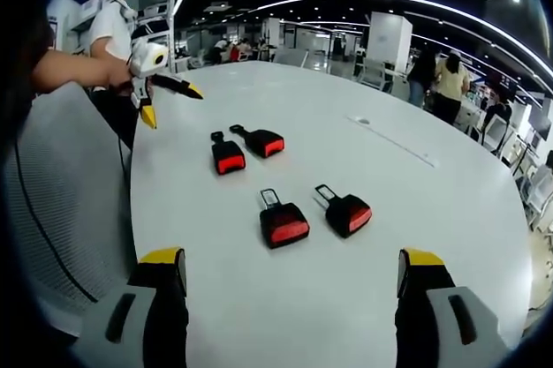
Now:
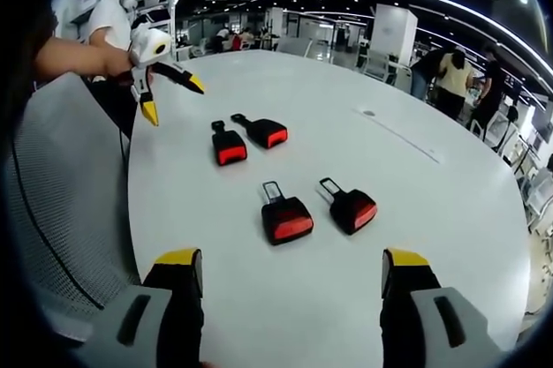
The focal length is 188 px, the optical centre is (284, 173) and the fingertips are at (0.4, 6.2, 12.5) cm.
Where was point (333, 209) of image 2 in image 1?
[328, 214]
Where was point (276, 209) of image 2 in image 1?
[273, 214]
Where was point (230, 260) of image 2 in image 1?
[229, 264]
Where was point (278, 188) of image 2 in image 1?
[276, 195]
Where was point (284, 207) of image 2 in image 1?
[281, 213]
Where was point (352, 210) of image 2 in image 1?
[346, 214]
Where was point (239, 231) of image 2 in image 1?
[238, 236]
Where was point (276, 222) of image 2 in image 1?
[274, 227]
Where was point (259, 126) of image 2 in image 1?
[256, 136]
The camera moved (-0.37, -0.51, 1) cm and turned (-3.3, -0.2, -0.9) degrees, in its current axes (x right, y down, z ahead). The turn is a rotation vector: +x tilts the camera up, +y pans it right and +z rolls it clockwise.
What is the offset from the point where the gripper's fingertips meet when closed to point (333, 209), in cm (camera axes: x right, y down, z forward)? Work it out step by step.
In image 1: (328, 214)
Lens distortion: small
Without the rotation = (328, 214) rotated by (3.3, 0.2, 0.9) degrees = (328, 203)
Parallax in y = 203 - 209 = -6 px, too small to triangulate
Depth ≈ 23.0 cm
Right of the camera ≈ 6.3 cm
Down from the camera ≈ 4.6 cm
Offset = (right, down, depth) - fingertips = (6.3, 4.6, 23.0) - (0.4, 6.2, 12.5) = (5.9, -1.6, 10.5) cm
Between the fingers? no
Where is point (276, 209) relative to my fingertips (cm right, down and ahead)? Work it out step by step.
In image 1: (273, 214)
Lens distortion: small
Without the rotation = (273, 214) rotated by (3.3, 0.2, 0.9) degrees = (273, 203)
Parallax in y = 203 - 209 = -6 px, too small to triangulate
Depth ≈ 21.1 cm
Right of the camera = (x - centre x) · depth / focal length = (276 - 284) · 21.1 / 188 = -0.9 cm
Down from the camera = (y - centre y) · depth / focal length = (209 - 173) · 21.1 / 188 = 4.0 cm
Offset = (right, down, depth) - fingertips = (-0.9, 4.0, 21.1) - (0.4, 6.2, 12.5) = (-1.3, -2.2, 8.6) cm
Between the fingers? no
